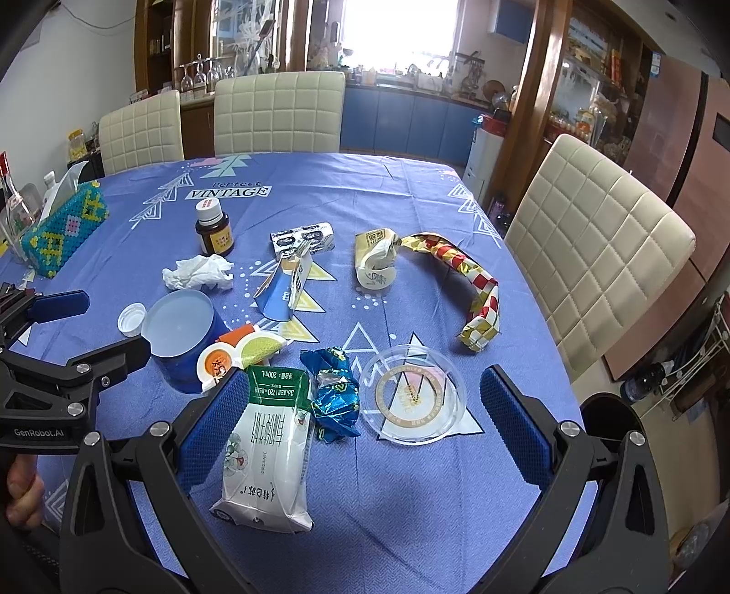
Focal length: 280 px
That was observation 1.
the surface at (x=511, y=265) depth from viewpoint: 36.6 centimeters.
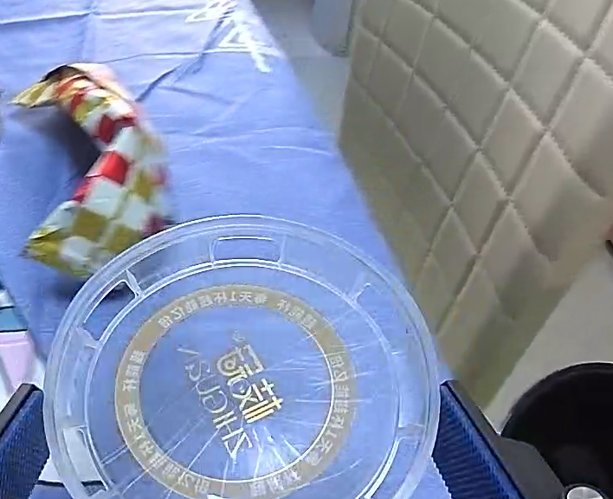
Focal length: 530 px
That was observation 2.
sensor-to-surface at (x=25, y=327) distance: 19.0 centimeters.
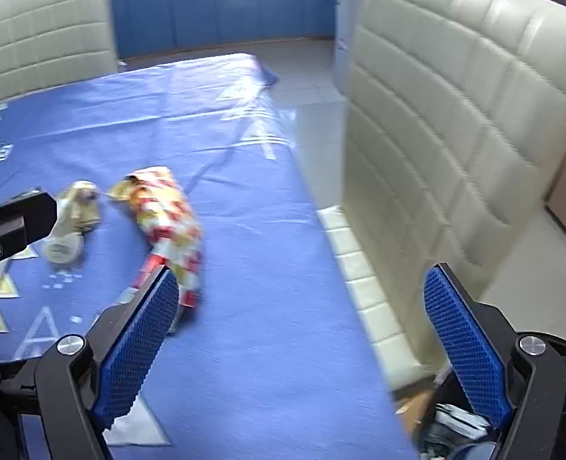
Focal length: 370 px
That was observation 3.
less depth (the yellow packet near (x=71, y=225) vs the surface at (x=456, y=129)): The yellow packet near (x=71, y=225).
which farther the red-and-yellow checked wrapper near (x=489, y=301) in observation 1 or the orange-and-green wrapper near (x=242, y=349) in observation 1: The red-and-yellow checked wrapper.
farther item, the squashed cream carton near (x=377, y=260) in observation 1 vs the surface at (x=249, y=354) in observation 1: The squashed cream carton near (x=377, y=260) in observation 1.
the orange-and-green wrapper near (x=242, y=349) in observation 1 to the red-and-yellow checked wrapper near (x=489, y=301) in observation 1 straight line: 20.9 centimeters.
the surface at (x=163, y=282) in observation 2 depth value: 13.3 centimeters.
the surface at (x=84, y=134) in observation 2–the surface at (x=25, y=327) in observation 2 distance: 13.2 centimeters.
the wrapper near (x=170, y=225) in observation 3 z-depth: 24.0 centimeters.
